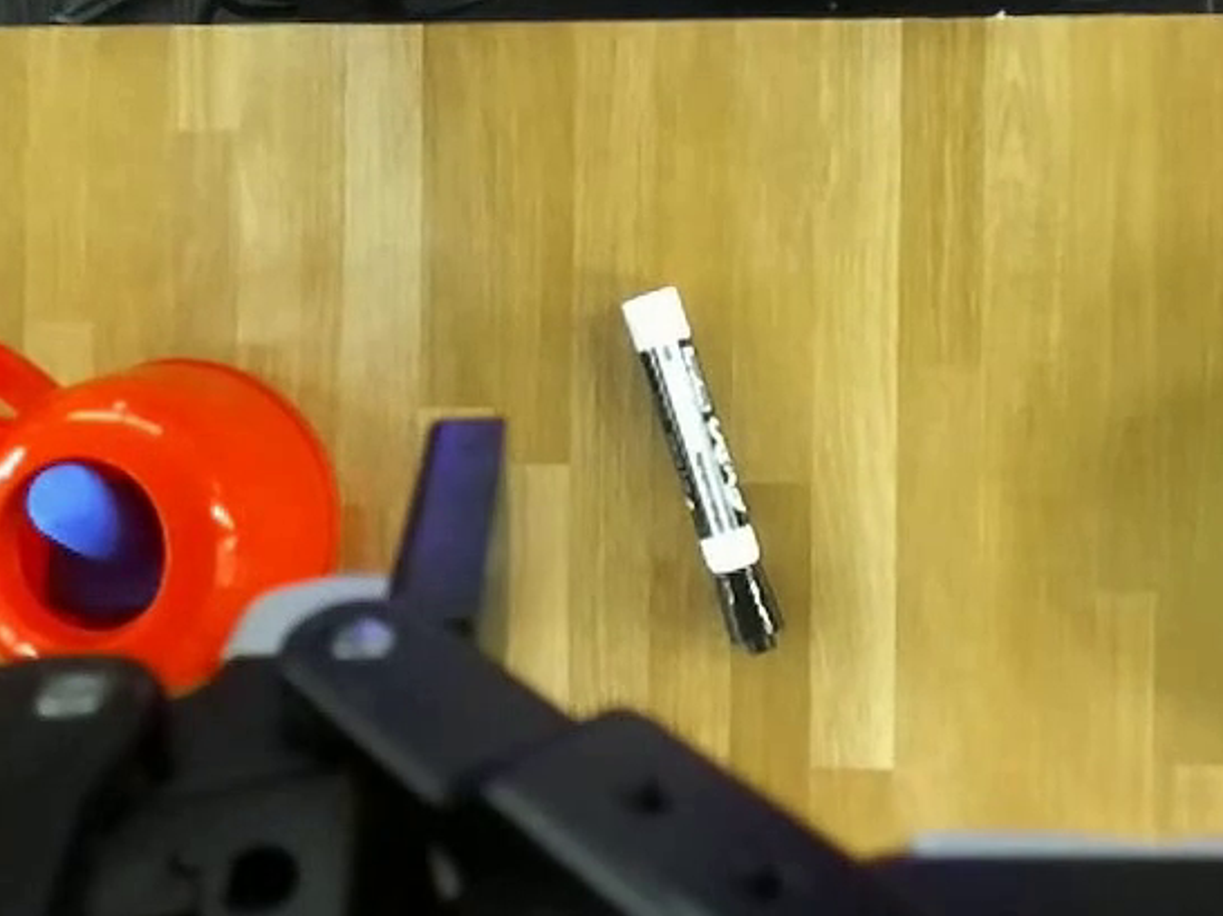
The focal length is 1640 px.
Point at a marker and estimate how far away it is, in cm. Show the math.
Location: (652, 310)
Edge pixels: (647, 294), (764, 650)
Apparent size = √((764 - 647)² + (650 - 294)²) = 375 px
True size ≈ 12.0 cm
Distance from the camera = focal length · true size / apparent size = 1640 · 12.0 / 375 = 52.5 cm
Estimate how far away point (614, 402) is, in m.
0.55
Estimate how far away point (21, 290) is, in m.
0.58
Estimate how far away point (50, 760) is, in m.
0.10
